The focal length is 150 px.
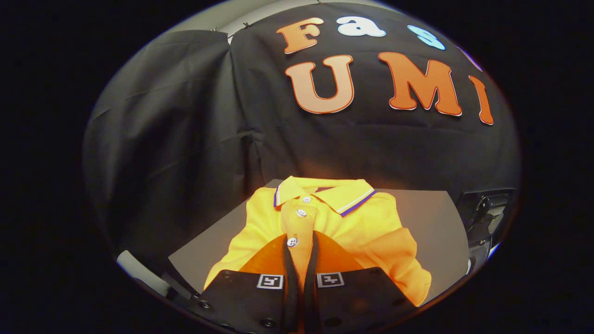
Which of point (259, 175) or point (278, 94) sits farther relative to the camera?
point (259, 175)

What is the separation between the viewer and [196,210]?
0.503 m

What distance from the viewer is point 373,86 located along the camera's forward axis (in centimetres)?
44.8

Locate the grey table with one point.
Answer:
(431, 218)

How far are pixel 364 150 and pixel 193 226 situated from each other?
853 millimetres

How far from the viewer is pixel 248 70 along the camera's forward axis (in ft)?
1.903

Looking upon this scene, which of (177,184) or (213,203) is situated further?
(213,203)

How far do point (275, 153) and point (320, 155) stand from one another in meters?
0.239

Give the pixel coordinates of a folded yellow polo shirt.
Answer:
(366,228)

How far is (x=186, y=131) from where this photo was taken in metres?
0.434

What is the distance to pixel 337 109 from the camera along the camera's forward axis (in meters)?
0.567

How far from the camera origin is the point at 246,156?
0.723 metres

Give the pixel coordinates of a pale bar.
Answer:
[139,271]

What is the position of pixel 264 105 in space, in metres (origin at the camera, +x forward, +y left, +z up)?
(0.665, 0.182, 0.370)

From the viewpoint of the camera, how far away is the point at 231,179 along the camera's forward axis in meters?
0.657

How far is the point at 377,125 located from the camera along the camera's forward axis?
52.8cm

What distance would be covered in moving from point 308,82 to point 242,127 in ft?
1.332

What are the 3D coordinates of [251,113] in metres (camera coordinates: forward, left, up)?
(0.680, 0.251, 0.328)

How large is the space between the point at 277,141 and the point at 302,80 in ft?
1.229
